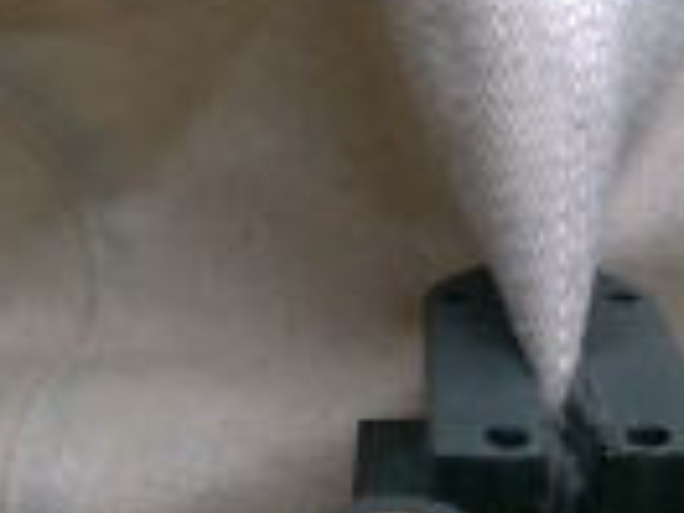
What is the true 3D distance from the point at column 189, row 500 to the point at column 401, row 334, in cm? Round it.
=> approx. 3 centimetres
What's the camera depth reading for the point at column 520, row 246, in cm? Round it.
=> approx. 10 centimetres
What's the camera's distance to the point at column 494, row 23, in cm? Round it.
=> approx. 10 centimetres
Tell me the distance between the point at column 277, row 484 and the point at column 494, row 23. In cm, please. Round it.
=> approx. 6 centimetres
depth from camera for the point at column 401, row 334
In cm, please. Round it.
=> approx. 13 centimetres
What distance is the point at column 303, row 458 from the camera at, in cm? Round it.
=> approx. 12 centimetres
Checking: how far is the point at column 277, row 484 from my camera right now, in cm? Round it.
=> approx. 12 centimetres
